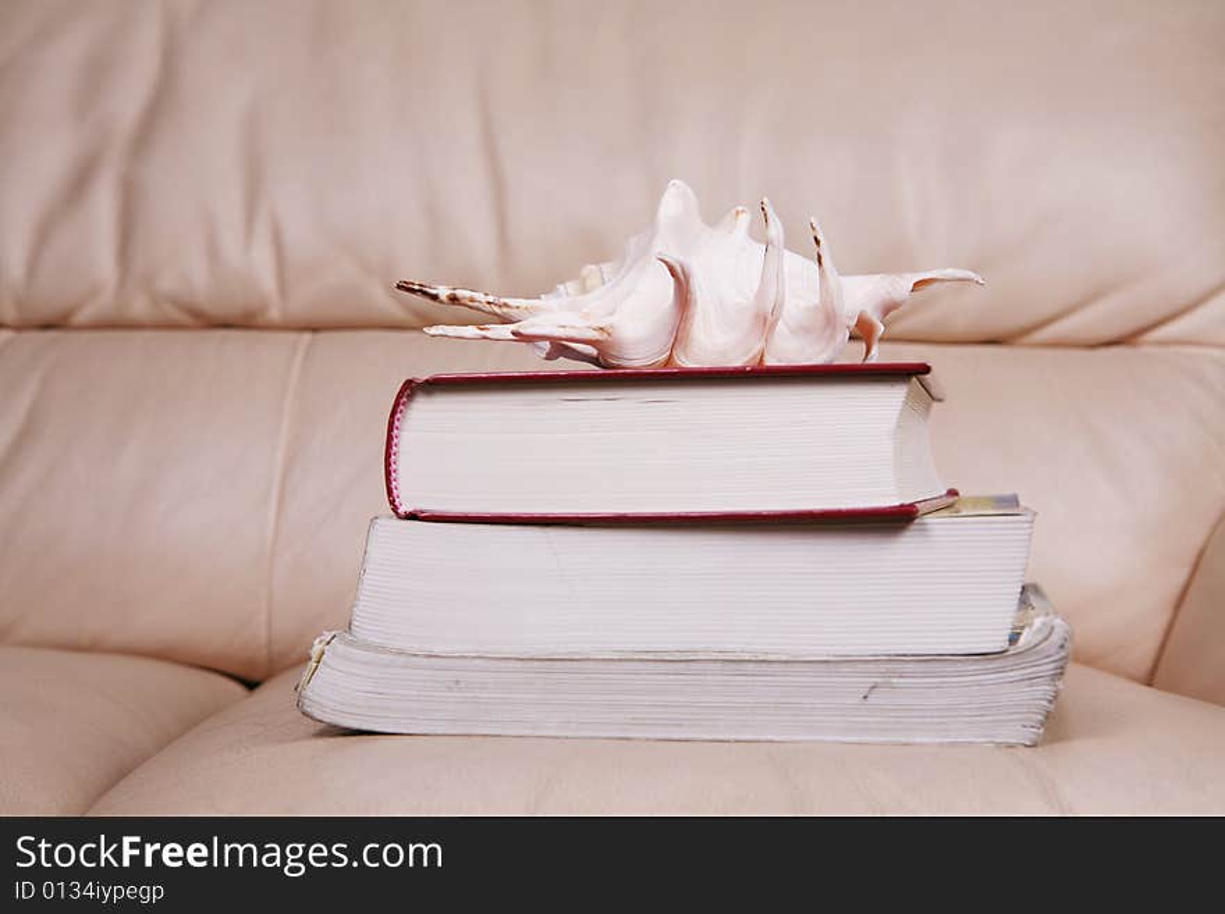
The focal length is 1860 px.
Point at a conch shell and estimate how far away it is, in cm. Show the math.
Position in the image: (696, 298)
Edges: (396, 285), (980, 281)
Apparent span = sqrt((980 - 396)**2 + (285 - 281)**2) = 584 px
Actual span ~ 16.8 cm
Depth = focal length * actual span / apparent span = 1860 * 16.8 / 584 = 53.5 cm
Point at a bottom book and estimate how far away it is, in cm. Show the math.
Position in the image: (699, 690)
Edges: (298, 696), (1055, 690)
Apparent span = sqrt((1055 - 298)**2 + (696 - 690)**2) = 757 px
Actual span ~ 20.8 cm
Depth = focal length * actual span / apparent span = 1860 * 20.8 / 757 = 51.1 cm
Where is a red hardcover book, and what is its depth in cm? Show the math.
Position in the image: (664, 445)
Edges: (384, 454), (927, 441)
Apparent span = sqrt((927 - 384)**2 + (454 - 441)**2) = 543 px
Actual span ~ 14.9 cm
Depth = focal length * actual span / apparent span = 1860 * 14.9 / 543 = 51.0 cm
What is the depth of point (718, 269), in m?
0.539
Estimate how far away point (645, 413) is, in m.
0.511
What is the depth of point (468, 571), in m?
0.514
